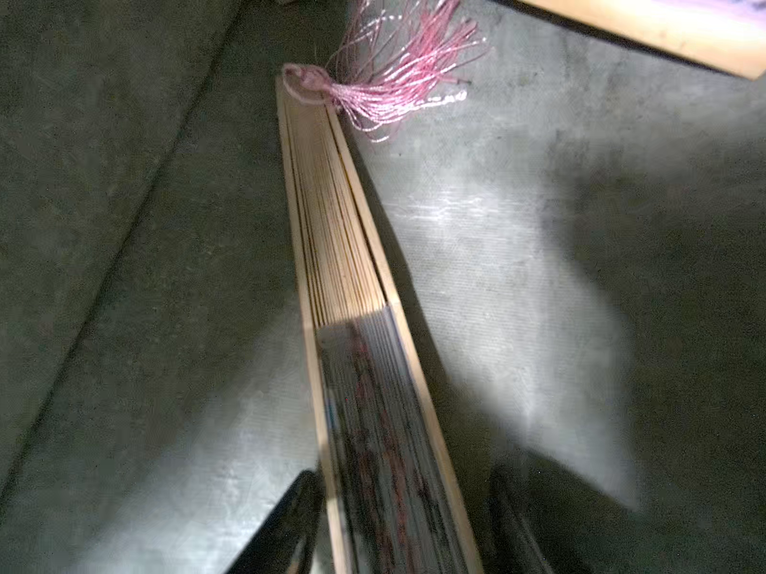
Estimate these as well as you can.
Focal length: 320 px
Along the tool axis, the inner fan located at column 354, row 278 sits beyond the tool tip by 32 mm.
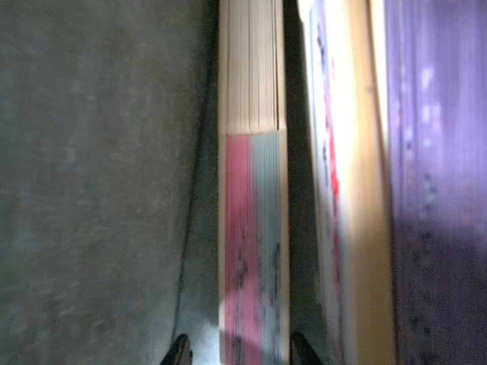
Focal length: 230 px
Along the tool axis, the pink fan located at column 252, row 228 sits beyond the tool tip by 16 mm.
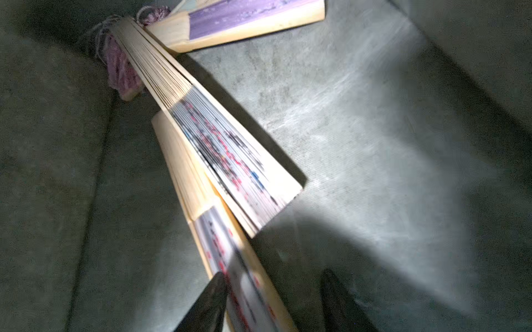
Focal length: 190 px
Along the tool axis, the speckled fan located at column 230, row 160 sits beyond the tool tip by 33 mm.
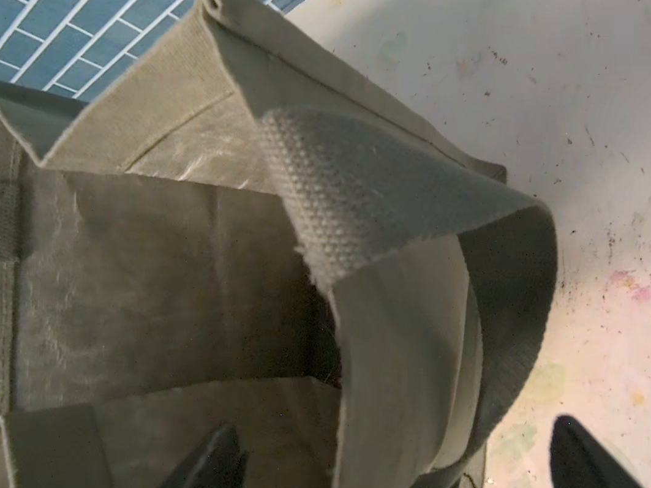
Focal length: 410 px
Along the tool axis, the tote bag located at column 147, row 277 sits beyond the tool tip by 152 mm.
